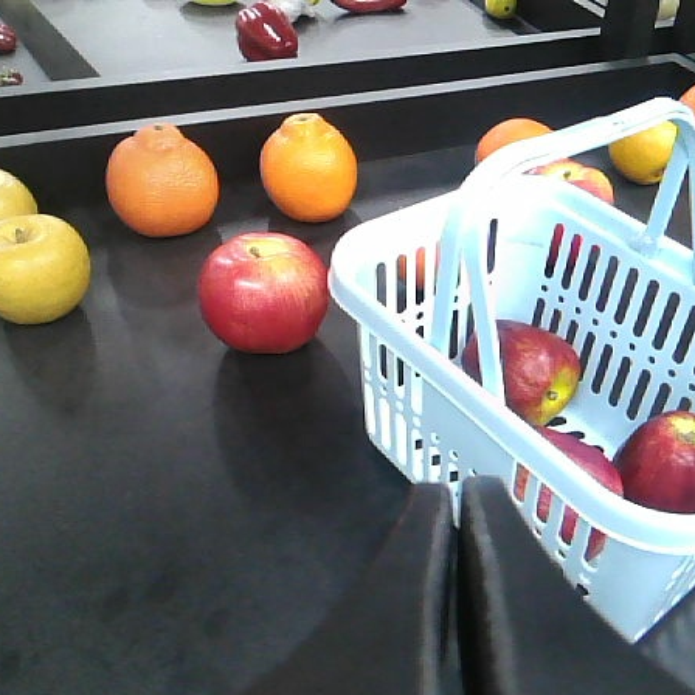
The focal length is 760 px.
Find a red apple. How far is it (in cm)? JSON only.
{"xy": [262, 283], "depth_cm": 54.3}
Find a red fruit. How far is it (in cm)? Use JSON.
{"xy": [542, 365], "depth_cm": 51.4}
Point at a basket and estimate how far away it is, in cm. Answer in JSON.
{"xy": [517, 247], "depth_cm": 55.2}
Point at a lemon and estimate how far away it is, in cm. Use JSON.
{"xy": [641, 155], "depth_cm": 82.4}
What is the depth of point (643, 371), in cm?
52.5
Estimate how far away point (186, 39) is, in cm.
107.1
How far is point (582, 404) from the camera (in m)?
0.565
